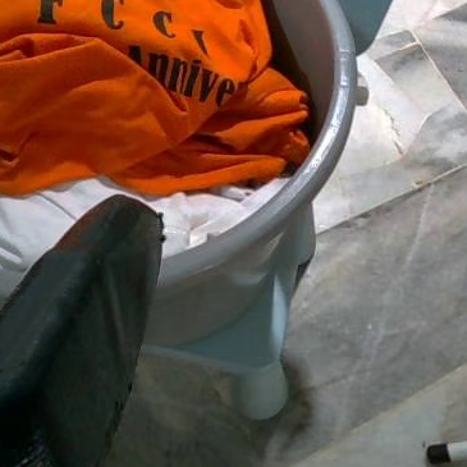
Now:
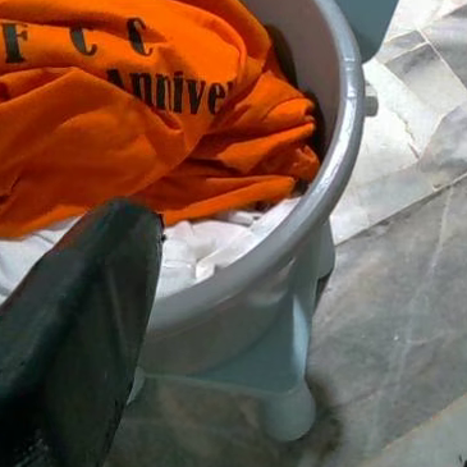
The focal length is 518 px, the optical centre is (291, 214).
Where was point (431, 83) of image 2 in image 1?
[419, 83]
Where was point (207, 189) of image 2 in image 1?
[204, 164]
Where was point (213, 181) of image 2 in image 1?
[209, 156]
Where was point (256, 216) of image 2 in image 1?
[247, 192]
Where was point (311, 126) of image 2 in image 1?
[304, 113]
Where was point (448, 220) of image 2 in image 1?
[427, 217]
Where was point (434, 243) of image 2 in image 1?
[411, 238]
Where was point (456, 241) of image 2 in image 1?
[432, 237]
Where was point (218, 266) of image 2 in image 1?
[210, 235]
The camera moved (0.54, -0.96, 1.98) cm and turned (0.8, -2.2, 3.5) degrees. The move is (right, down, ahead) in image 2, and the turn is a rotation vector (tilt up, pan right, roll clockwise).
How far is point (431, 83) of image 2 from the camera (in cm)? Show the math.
Match in image 1: (419, 83)
Lens distortion: small
Without the rotation = (419, 83) rotated by (-0.8, 2.2, -3.5) degrees = (432, 81)
Disparity in y = 81 - 83 = -2 px, too small to triangulate
Estimated depth: about 102.3 cm
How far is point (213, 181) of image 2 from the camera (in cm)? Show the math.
Match in image 1: (209, 156)
Lens distortion: small
Without the rotation = (209, 156) rotated by (-0.8, 2.2, -3.5) degrees = (226, 168)
Disparity in x = 226 - 213 = 13 px
Pixels from centre = 226 - 291 = -65 px
Depth = (focal length * move right - pixels from centre * move ahead) / disparity = (518 * 0.54 - (-65) * 1.98) / 13 = (279.72 - (-128.7)) / 13 = 408.42 / 13 = 31.4 cm
